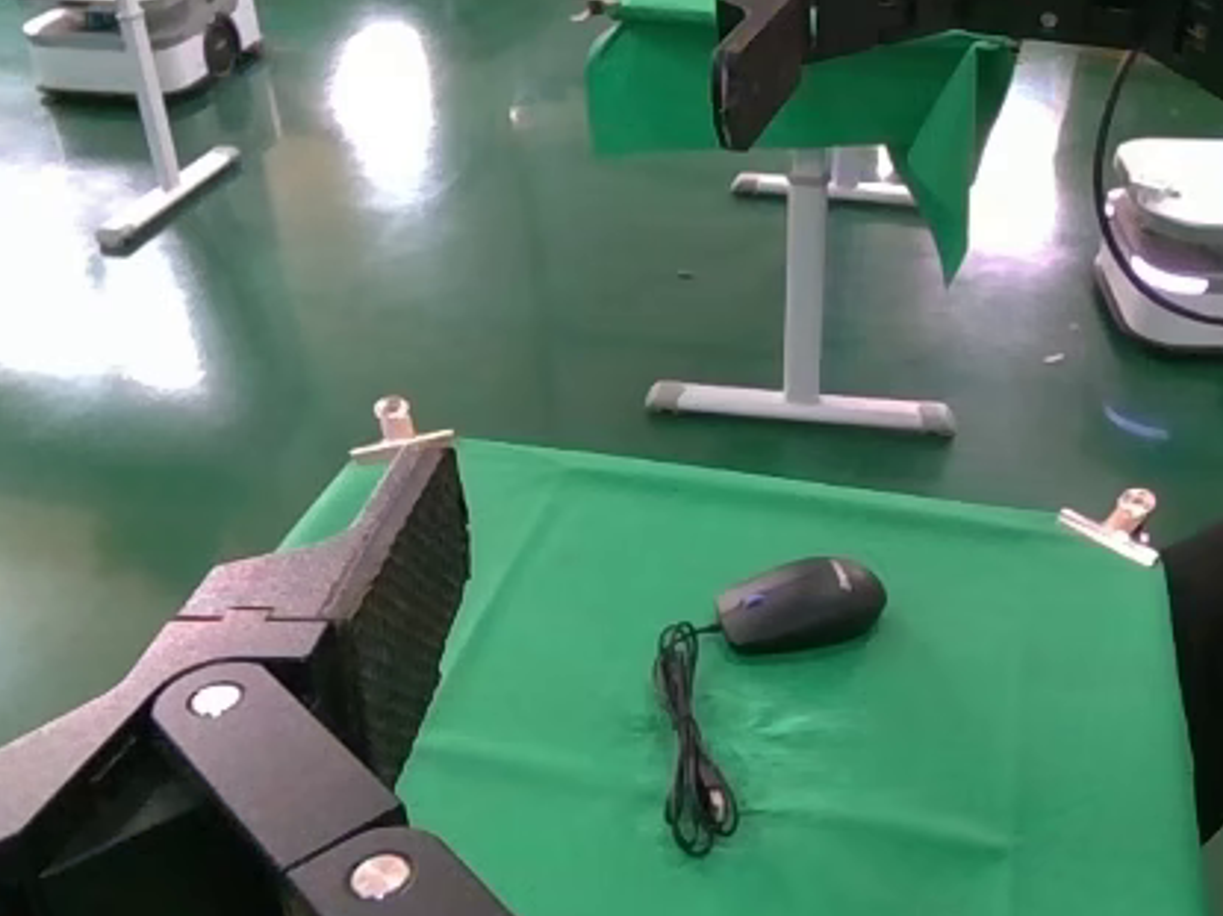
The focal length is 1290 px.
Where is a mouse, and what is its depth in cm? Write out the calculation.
Position in the image: (808, 605)
Edges: (721, 621), (883, 589)
Size in pixels = √((883 − 721)² + (621 − 589)²) = 165 px
Physical size ≈ 10.1 cm
Distance from the camera = focal length × physical size ÷ size in pixels = 1290 × 10.1 ÷ 165 = 79.0 cm
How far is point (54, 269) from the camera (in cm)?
265.3
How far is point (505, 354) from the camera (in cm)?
246.0
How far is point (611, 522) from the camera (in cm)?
86.6
